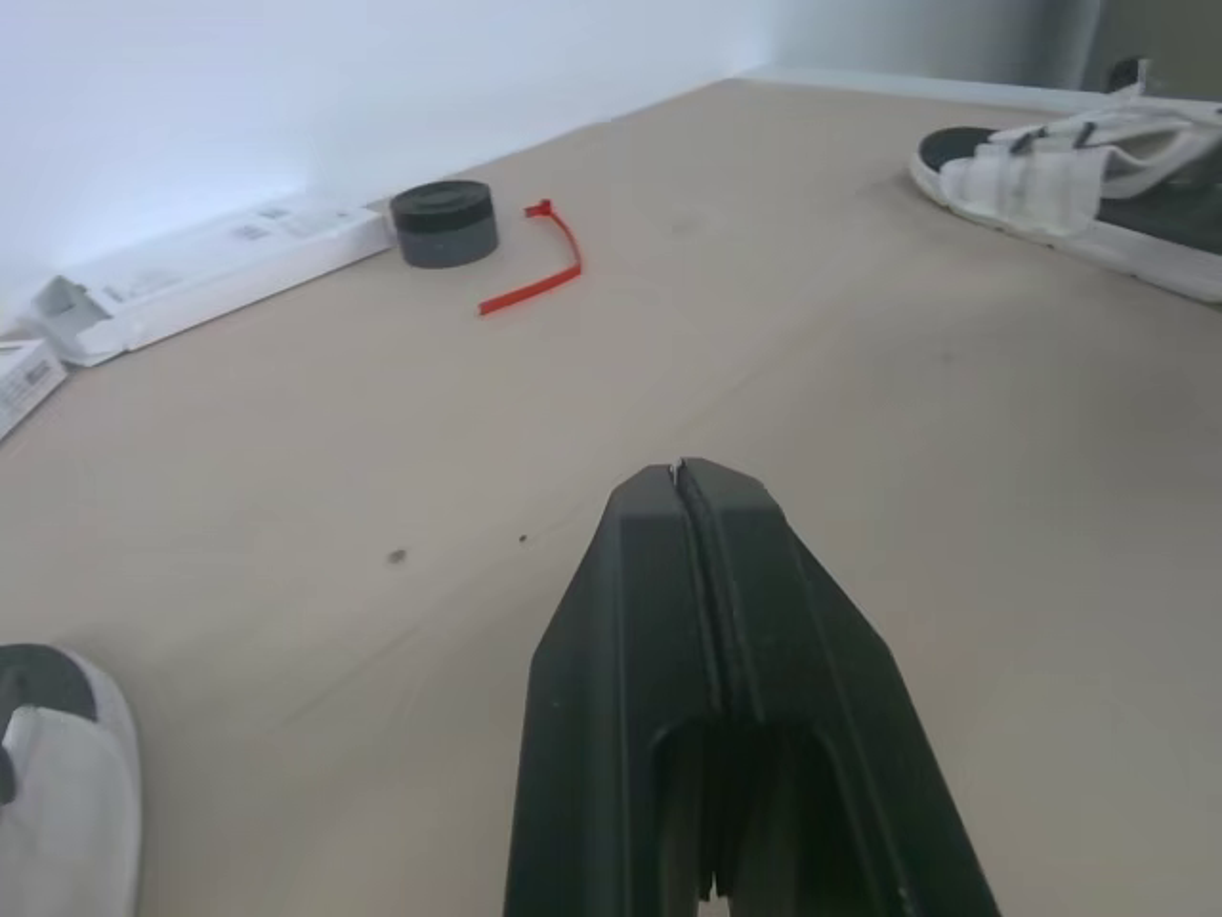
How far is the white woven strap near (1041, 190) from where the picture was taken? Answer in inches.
15.7 in
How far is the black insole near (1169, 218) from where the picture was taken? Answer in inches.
14.4 in
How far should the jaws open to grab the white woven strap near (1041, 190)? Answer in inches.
1.6 in
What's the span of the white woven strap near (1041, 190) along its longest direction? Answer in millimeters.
86 mm
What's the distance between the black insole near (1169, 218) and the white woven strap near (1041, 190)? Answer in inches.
2.4 in
